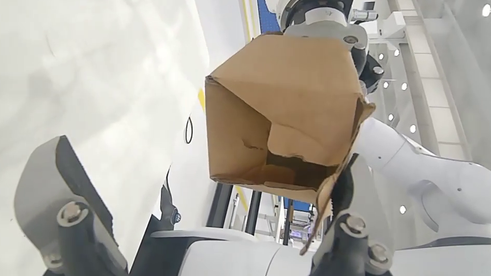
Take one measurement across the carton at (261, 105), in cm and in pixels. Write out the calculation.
True size ≈ 8.1 cm
Edges: (205, 88), (357, 134)
Apparent size = sqrt((357 - 205)^2 + (134 - 88)^2) = 159 px
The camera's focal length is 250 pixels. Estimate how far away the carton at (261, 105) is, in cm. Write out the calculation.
Distance from the camera = focal length * true size / apparent size = 250 * 8.1 / 159 = 12.7 cm
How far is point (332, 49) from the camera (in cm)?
17.0
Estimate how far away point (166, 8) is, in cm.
41.5
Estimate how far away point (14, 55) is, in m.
0.202
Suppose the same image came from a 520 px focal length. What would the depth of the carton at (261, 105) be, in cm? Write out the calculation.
Distance from the camera = focal length * true size / apparent size = 520 * 8.1 / 159 = 26.5 cm
